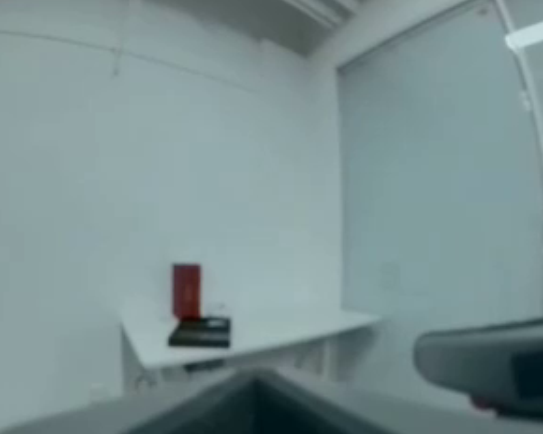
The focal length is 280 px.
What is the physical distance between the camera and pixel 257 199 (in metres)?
1.729

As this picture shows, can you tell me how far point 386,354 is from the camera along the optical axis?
140.1 cm

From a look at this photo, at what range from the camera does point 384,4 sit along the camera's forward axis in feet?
5.132

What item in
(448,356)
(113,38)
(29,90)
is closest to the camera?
(448,356)

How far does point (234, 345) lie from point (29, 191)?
1112mm

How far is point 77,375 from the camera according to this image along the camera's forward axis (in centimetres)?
103.5

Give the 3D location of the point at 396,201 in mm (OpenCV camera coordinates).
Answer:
(672, -89, 1473)

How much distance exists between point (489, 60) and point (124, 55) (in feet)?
6.056

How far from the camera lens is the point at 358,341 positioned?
1552 mm

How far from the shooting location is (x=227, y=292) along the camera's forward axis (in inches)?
61.12

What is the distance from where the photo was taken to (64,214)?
1095 millimetres

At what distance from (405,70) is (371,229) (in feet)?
3.076

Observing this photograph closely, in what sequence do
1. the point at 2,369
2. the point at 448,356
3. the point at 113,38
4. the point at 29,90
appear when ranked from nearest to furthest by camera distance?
the point at 448,356, the point at 2,369, the point at 29,90, the point at 113,38

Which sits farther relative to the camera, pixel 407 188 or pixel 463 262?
pixel 407 188

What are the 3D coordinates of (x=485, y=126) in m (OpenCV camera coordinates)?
(0.990, -0.426, 1.123)

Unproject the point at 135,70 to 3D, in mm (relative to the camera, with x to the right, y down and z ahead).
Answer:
(-720, -807, 1343)

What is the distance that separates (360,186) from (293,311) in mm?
838

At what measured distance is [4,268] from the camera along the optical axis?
91.3cm

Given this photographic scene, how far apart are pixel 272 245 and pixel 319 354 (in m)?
0.716

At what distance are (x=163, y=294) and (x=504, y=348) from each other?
1441mm

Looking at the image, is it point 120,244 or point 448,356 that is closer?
point 448,356

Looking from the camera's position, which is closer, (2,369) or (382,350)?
(2,369)

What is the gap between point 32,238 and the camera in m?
1.002
